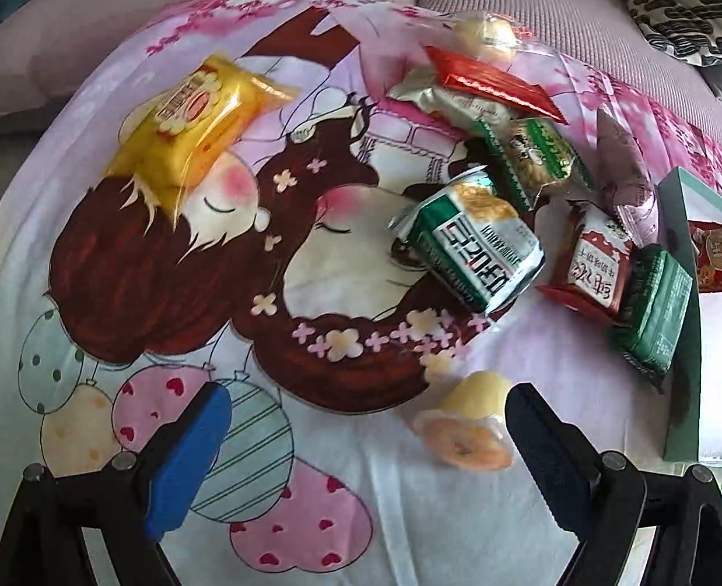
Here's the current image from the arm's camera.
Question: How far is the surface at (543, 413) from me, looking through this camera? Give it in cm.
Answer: Roughly 8.7 centimetres

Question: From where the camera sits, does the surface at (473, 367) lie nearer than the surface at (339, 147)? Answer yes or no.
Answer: Yes

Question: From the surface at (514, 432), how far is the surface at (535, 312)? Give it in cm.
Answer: Roughly 9.8 centimetres

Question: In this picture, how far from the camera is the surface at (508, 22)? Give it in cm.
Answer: Roughly 21.8 centimetres

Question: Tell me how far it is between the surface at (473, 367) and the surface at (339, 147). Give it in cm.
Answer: Roughly 15.0 centimetres

